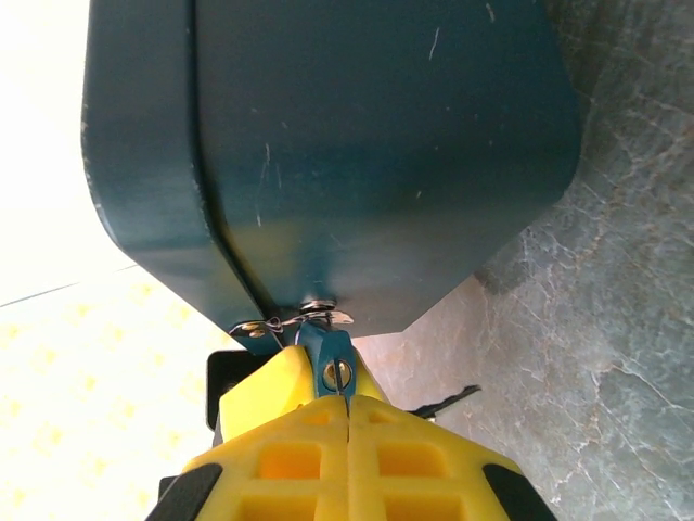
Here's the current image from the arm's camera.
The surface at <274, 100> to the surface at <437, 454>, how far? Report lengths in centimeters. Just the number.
6
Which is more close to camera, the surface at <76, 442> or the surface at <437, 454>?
surface at <437, 454>
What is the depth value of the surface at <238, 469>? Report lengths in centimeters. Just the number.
6
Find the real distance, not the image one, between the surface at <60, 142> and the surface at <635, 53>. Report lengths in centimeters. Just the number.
65
